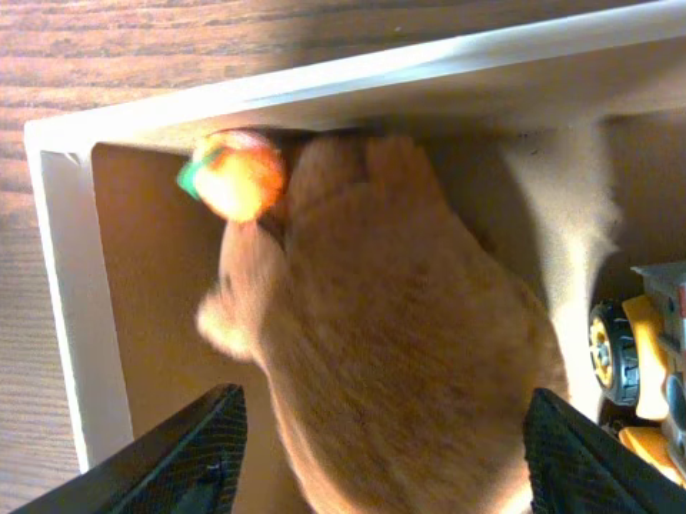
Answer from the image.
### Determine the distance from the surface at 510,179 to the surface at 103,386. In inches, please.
roughly 5.5 inches

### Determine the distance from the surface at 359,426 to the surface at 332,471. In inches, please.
roughly 0.5 inches

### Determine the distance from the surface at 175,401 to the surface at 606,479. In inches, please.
roughly 3.8 inches

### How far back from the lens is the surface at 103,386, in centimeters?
roughly 10.1 centimeters

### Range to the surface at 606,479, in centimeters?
roughly 5.9 centimeters

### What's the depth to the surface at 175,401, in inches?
roughly 4.6 inches

